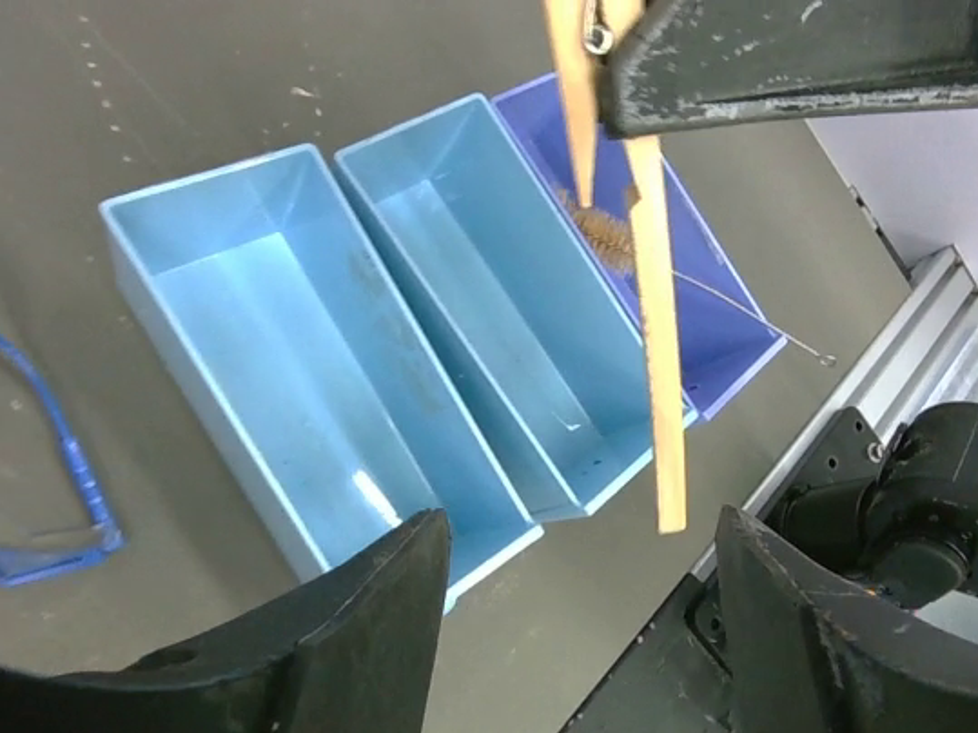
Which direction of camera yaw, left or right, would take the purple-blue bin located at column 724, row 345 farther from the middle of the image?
Left.
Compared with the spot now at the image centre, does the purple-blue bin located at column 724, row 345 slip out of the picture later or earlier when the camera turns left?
Earlier.
